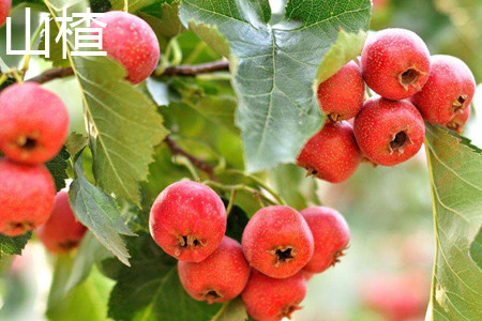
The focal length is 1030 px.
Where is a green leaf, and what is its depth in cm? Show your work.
Location: (118, 126)
Endpoints: (100, 57), (137, 203)
Apparent size = √((137 − 100)² + (203 − 57)²) = 151 px
Actual size ≈ 3.9 cm
Distance from the camera = focal length × actual size / apparent size = 1030 × 3.9 / 151 = 26.6 cm
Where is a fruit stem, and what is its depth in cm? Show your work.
Location: (240, 188)
Endpoints: (204, 181), (276, 203)
Apparent size = √((276 − 204)² + (203 − 181)²) = 75 px
Actual size ≈ 2.5 cm
Distance from the camera = focal length × actual size / apparent size = 1030 × 2.5 / 75 = 34.3 cm
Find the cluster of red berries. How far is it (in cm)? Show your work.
Location: (389, 110)
Endpoints: (301, 166), (453, 57)
Apparent size = √((453 − 301)² + (166 − 57)²) = 187 px
Actual size ≈ 5.3 cm
Distance from the camera = focal length × actual size / apparent size = 1030 × 5.3 / 187 = 29.2 cm
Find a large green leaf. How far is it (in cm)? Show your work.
Location: (99, 214)
Endpoints: (74, 166), (127, 264)
Apparent size = √((127 − 74)² + (264 − 166)²) = 111 px
Actual size ≈ 3.0 cm
Distance from the camera = focal length × actual size / apparent size = 1030 × 3.0 / 111 = 27.8 cm
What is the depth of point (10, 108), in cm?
24.1
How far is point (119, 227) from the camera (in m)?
0.278
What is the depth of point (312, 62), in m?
0.279
